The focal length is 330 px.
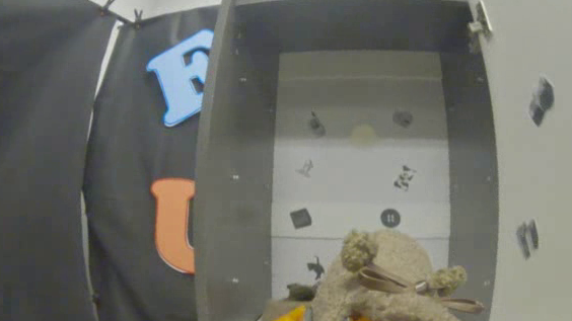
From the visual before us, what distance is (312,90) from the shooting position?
689 mm

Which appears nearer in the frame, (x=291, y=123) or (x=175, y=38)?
(x=291, y=123)

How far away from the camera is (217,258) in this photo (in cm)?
38.4

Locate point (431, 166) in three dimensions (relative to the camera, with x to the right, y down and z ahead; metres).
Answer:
(0.280, 0.010, 0.599)

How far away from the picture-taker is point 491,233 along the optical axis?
0.341m

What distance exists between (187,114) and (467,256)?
846mm

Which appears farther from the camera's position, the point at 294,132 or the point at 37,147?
the point at 37,147

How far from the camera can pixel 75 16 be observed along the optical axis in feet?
2.932

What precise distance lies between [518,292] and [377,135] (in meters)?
0.452

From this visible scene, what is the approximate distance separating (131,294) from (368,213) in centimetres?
76.1

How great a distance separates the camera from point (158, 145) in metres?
0.957

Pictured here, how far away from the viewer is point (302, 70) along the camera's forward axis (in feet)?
2.309

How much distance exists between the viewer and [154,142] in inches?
37.94

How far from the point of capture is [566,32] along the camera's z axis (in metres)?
0.172

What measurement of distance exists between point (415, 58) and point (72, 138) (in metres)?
1.006

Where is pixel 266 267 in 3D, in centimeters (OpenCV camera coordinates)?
(-4.0, 22.6, 58.4)

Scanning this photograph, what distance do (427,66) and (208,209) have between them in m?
0.561

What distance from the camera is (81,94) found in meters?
0.947

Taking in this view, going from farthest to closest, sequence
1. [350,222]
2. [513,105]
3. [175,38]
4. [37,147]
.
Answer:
[175,38], [37,147], [350,222], [513,105]

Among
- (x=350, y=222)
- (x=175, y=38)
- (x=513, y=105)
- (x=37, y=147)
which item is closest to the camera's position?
(x=513, y=105)

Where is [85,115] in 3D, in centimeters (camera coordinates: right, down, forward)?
(-67.3, -18.5, 96.2)

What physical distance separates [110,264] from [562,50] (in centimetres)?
114.2

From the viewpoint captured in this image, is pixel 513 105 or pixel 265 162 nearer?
pixel 513 105
